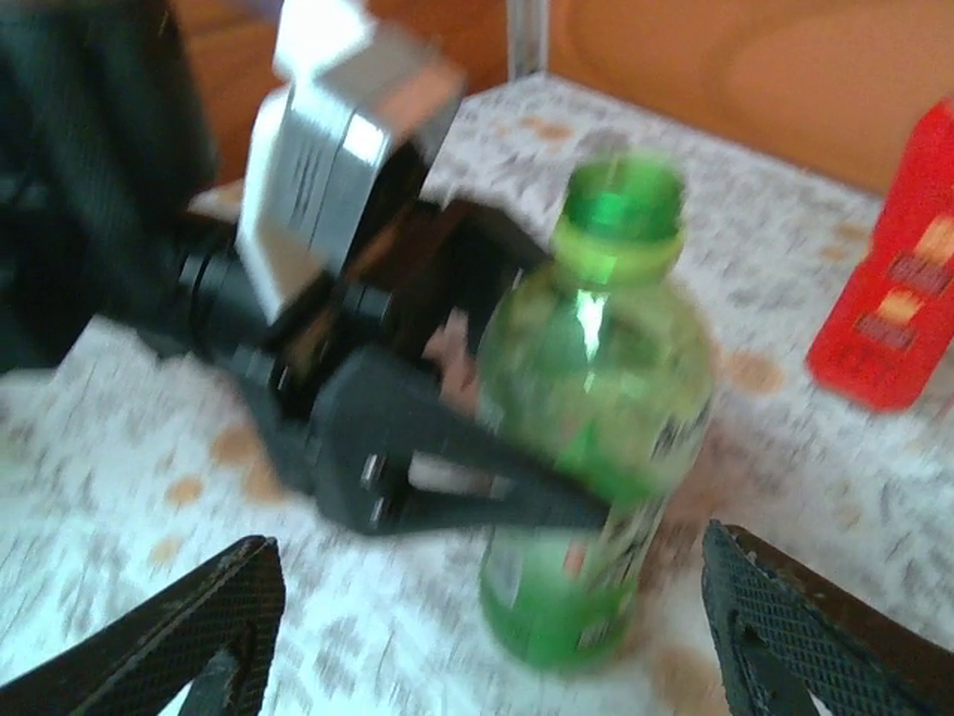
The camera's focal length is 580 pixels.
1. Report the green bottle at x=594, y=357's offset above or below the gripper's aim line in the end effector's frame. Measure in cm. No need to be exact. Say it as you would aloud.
One centimetre up
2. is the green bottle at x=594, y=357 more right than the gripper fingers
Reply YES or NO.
YES
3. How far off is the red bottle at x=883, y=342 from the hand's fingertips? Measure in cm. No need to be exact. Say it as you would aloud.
Thirty-one centimetres
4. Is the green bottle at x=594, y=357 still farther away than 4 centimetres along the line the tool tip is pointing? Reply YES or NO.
YES
